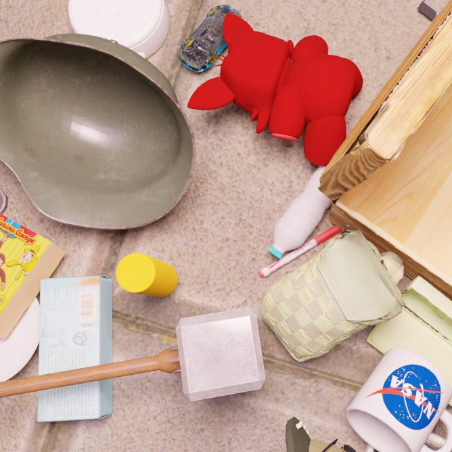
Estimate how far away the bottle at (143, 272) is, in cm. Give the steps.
Edge pixels: (115, 270), (178, 279)
Real size ≈ 7.5 cm
Size in pixels = √((178 - 115)² + (279 - 270)²) = 64 px
Focal length ≈ 620 px
Distance = focal length × real size / size in pixels = 620 × 7.5 / 64 = 72.7 cm
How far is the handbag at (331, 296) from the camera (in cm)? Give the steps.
Edge pixels: (281, 343), (395, 254)
Real size ≈ 17.4 cm
Size in pixels = √((395 - 281)² + (343 - 254)²) = 145 px
Distance = focal length × real size / size in pixels = 620 × 17.4 / 145 = 74.4 cm
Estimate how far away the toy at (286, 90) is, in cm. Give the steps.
Edge pixels: (222, 27), (361, 90)
Real size ≈ 19.2 cm
Size in pixels = √((361 - 222)² + (90 - 27)²) = 153 px
Distance = focal length × real size / size in pixels = 620 × 19.2 / 153 = 77.8 cm
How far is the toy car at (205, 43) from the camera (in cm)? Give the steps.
Edge pixels: (233, 7), (185, 67)
Real size ≈ 10.4 cm
Size in pixels = √((233 - 185)² + (67 - 7)²) = 77 px
Distance = focal length × real size / size in pixels = 620 × 10.4 / 77 = 83.7 cm
